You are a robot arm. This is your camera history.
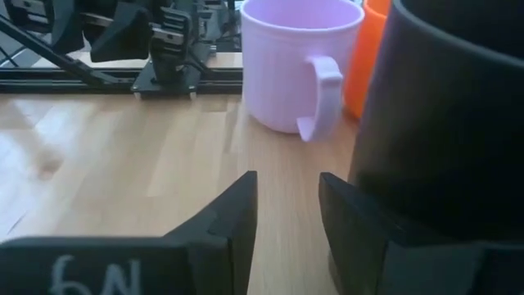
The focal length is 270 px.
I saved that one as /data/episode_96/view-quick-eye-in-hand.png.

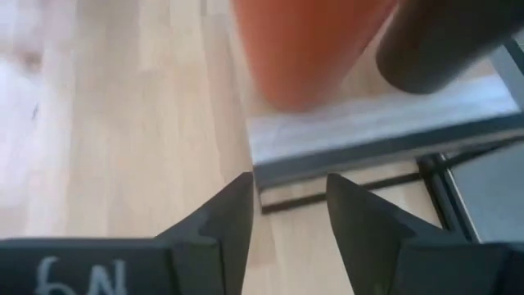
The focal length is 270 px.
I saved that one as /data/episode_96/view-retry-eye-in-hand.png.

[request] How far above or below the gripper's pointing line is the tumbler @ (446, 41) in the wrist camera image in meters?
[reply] Up 0.059m
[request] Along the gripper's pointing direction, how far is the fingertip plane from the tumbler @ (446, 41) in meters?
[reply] 0.059m
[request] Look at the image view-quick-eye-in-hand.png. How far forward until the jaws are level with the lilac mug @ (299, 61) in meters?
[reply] 0.077m
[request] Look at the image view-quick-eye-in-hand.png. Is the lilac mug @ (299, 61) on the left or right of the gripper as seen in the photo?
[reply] Right
